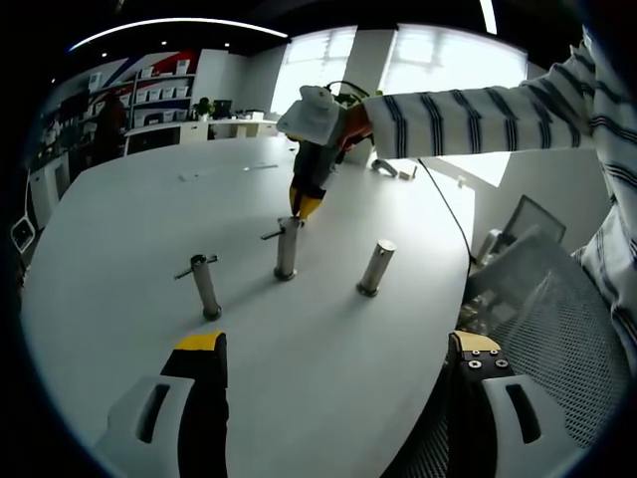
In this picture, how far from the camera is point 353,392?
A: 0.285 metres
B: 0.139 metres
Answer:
B
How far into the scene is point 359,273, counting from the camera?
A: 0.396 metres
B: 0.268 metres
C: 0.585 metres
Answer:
B
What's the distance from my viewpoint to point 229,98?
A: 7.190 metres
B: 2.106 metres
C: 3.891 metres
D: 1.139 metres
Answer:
C
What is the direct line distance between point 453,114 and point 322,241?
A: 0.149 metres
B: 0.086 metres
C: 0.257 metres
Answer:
C
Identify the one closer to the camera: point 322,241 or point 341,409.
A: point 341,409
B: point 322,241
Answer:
A
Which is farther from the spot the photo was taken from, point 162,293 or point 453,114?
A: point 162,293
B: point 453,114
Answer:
B
